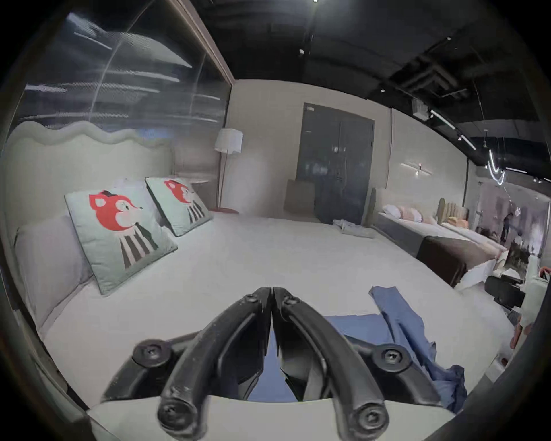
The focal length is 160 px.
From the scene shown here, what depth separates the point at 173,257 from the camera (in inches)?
23.33

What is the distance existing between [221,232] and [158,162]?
2.800 feet

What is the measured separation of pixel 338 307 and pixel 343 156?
2875 mm

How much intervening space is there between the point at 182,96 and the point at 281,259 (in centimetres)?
184.3

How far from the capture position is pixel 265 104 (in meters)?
2.469

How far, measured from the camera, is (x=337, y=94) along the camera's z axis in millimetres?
2361

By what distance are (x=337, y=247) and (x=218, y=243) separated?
0.660 meters

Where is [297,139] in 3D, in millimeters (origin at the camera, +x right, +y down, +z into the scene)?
(385, -1424, 2636)

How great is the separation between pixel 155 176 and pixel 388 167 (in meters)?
3.703

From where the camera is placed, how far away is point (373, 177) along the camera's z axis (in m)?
2.765

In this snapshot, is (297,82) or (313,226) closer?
(313,226)

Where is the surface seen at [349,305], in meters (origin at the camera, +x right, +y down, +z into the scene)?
(0.237, 0.276, 0.447)

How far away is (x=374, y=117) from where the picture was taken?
7.980ft

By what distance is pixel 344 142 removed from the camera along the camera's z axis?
2.621 meters

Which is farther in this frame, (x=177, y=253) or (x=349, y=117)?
(x=349, y=117)

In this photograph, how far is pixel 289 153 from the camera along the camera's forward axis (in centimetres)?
270.1

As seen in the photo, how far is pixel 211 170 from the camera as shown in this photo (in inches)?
94.46

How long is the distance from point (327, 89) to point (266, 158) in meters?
1.859

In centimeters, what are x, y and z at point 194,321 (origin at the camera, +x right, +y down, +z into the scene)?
(-20.7, 25.7, 33.1)

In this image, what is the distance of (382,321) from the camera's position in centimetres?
35.8

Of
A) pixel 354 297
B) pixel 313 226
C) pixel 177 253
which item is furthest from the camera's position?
pixel 313 226

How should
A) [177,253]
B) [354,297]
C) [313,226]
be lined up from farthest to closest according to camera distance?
[313,226]
[177,253]
[354,297]

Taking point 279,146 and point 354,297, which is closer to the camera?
point 354,297
